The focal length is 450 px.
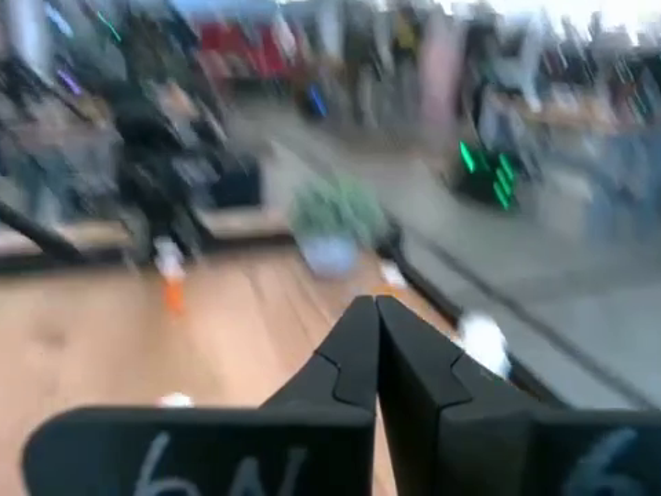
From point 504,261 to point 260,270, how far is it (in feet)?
7.429

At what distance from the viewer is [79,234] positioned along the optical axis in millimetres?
773

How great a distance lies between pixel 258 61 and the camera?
163.10 inches

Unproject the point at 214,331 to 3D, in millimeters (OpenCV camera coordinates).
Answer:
(-147, 105, 561)

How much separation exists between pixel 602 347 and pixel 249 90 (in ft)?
11.840

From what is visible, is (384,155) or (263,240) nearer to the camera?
(263,240)

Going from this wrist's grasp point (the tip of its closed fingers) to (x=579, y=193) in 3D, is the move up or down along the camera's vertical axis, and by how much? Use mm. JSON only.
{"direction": "up", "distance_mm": 420}

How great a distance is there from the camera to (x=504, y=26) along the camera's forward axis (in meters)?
3.412

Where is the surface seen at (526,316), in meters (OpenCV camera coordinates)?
(0.927, 0.322, 2.100)

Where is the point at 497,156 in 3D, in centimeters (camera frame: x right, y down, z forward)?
(129.1, -70.7, 342.4)

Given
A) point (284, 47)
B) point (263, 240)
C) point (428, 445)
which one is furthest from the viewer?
point (284, 47)

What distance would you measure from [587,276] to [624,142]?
4.228 ft

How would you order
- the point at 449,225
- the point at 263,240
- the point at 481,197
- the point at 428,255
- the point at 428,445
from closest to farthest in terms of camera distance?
the point at 428,445 → the point at 263,240 → the point at 428,255 → the point at 449,225 → the point at 481,197

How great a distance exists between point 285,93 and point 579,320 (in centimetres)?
328.1

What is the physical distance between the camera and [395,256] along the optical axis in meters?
0.758

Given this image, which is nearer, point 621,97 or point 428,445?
point 428,445

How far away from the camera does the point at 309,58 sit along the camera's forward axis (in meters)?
4.198

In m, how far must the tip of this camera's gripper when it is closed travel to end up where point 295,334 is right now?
0.465

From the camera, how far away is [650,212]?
332.9 centimetres

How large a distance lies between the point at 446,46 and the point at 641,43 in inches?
57.26

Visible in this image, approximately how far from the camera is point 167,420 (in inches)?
1.35

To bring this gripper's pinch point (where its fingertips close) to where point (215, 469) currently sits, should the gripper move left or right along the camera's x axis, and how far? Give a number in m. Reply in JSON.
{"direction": "left", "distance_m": 0.019}

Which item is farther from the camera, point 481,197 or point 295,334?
point 481,197

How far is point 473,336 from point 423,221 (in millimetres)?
2874

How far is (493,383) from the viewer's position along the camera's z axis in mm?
65

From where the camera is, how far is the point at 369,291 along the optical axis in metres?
0.669

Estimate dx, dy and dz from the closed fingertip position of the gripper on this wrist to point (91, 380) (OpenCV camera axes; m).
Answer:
(-0.264, 0.124, 0.359)
